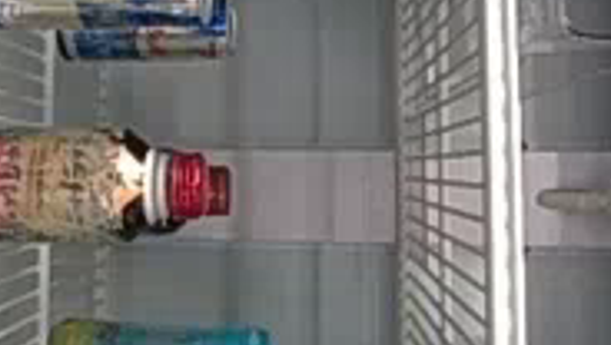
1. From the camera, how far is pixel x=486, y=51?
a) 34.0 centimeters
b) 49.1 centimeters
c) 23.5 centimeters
a)
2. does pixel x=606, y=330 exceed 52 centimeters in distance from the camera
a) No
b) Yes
b)
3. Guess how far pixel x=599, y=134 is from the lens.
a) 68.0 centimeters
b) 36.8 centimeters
a)
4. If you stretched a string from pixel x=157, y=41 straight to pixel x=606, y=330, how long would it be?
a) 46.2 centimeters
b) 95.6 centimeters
a)
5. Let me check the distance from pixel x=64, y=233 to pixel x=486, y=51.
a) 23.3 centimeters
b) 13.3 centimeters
a)
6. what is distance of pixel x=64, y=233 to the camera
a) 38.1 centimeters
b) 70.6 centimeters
a)
